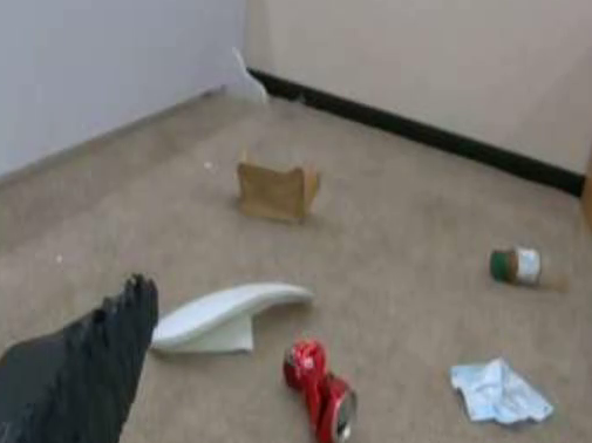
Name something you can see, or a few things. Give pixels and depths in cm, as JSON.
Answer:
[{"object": "red can", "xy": [319, 390], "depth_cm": 66.8}]

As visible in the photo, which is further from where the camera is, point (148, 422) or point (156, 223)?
point (156, 223)

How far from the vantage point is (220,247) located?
1.016 m

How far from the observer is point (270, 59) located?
1.915 metres

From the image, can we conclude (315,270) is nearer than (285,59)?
Yes

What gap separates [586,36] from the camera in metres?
1.597

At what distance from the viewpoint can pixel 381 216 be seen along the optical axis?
1.258m

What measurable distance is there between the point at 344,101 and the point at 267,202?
2.639ft

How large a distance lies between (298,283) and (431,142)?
0.980 metres

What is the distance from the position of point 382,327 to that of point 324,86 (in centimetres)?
108.4

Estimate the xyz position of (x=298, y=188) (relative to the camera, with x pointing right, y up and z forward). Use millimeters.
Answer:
(7, 46, 1110)

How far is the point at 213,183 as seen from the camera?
1.247 meters

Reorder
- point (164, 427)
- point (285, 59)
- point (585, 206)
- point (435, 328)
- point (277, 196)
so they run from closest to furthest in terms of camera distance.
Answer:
point (164, 427) < point (435, 328) < point (277, 196) < point (585, 206) < point (285, 59)

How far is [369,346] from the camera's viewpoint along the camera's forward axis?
83.9 cm

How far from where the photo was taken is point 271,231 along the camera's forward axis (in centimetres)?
110.5

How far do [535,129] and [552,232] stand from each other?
40.2 cm

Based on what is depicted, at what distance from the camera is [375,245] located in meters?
1.128

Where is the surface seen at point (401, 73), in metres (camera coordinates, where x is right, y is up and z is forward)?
(0.330, 0.341, 1.786)
